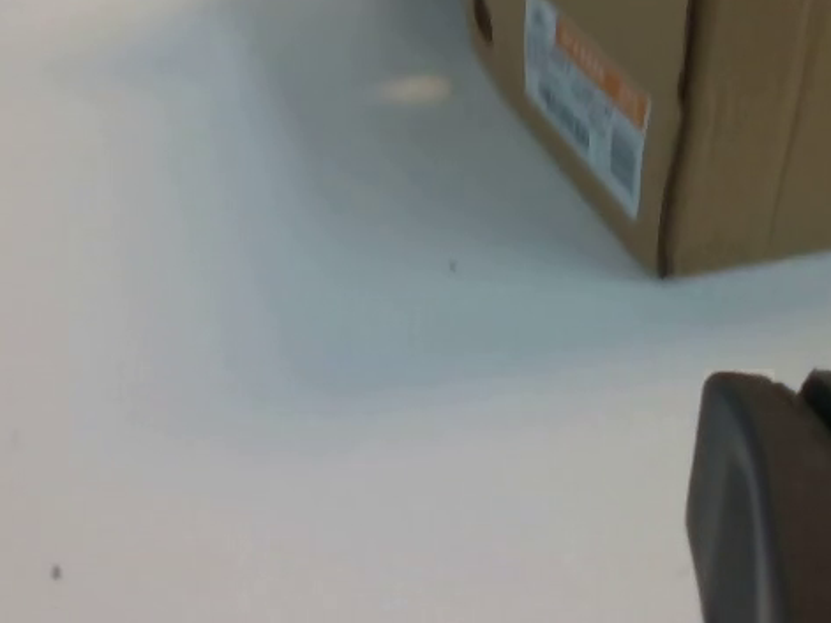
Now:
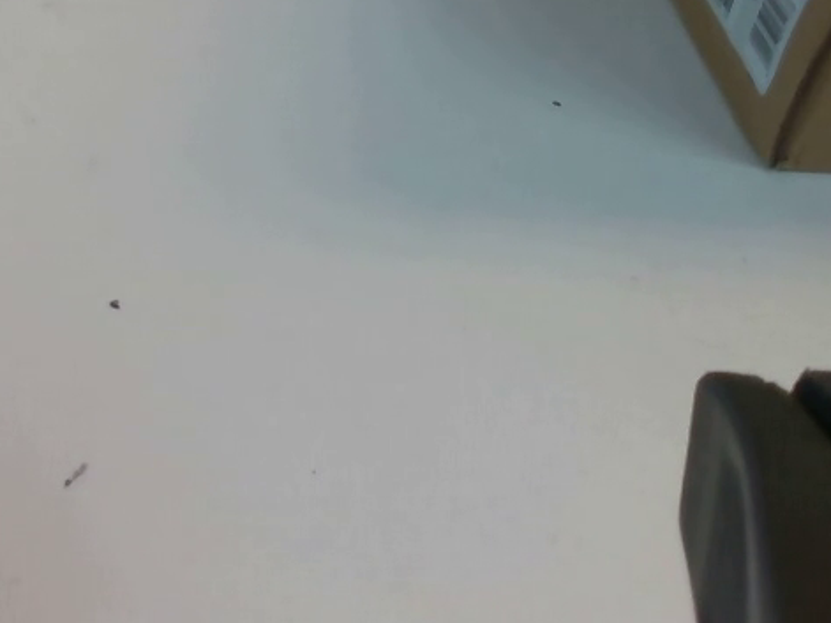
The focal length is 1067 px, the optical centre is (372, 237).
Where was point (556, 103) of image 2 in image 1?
[457, 269]
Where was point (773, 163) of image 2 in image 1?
[662, 274]
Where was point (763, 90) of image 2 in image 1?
[633, 215]
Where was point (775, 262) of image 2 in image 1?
[684, 373]
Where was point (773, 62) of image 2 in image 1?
[635, 190]
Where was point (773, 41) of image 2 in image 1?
[630, 172]
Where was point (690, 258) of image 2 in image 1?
[608, 389]
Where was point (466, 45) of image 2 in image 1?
[365, 233]
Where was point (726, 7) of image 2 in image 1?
[584, 146]
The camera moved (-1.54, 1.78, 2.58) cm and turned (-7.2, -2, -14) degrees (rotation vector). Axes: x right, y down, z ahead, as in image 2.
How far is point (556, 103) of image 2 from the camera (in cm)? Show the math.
In image 1: (457, 269)
Lens distortion: small
Without the rotation = (457, 269) rotated by (7.2, 2, 14) degrees = (501, 160)
Shift in y = 160 - 103 = 57 px
Pixels from centre = 160 - 237 = -77 px
Depth = (focal length * move down - pixels from centre * move ahead) / shift = (1067 * 1.78 - (-77) * 2.58) / 57 = (1899.26 - (-198.66)) / 57 = 2097.92 / 57 = 36.8 cm
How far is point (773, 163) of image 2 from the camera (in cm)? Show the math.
In image 1: (662, 274)
Lens distortion: small
Without the rotation = (662, 274) rotated by (7.2, 2, 14) degrees = (700, 215)
Shift in x = 700 - 773 = -73 px
Pixels from centre = 700 - 372 = 328 px
Depth = (focal length * move right - pixels from centre * move ahead) / shift = (1067 * (-1.54) - 328 * 2.58) / (-73) = (-1643.18 - 846.24) / (-73) = -2489.42 / (-73) = 34.1 cm
